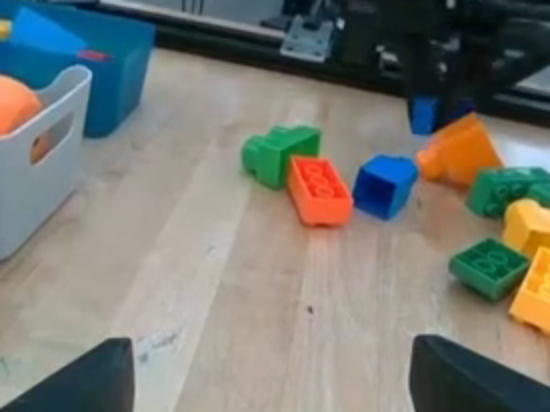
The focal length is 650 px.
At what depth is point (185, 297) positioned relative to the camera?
0.372 meters

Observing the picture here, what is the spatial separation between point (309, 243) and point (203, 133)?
0.562 feet

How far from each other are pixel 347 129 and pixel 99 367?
0.558m

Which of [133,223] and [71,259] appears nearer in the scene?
[71,259]

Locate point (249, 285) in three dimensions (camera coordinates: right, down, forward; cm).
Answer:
(-1.7, 4.8, 39.3)

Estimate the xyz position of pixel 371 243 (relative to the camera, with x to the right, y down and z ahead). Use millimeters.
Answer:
(65, 26, 461)

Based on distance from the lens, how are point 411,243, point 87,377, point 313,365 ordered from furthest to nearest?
point 411,243 > point 313,365 > point 87,377

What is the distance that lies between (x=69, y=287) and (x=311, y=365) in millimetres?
142

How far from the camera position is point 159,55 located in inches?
28.18

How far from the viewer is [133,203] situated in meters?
0.447

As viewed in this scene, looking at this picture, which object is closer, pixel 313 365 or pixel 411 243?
pixel 313 365

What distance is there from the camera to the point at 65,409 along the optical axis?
7.3 centimetres

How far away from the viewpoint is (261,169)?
0.497m

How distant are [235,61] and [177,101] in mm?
143

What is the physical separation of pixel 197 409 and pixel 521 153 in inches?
18.49

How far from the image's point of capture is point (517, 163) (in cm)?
62.9

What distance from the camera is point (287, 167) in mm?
498

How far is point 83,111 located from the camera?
0.412m

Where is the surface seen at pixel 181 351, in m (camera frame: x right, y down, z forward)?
(-0.050, 0.076, 0.334)

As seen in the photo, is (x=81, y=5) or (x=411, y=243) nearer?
(x=411, y=243)

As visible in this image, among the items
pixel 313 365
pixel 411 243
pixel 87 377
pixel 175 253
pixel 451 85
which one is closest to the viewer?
pixel 87 377

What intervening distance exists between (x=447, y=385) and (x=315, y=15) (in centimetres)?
76.2

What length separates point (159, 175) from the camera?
1.600ft
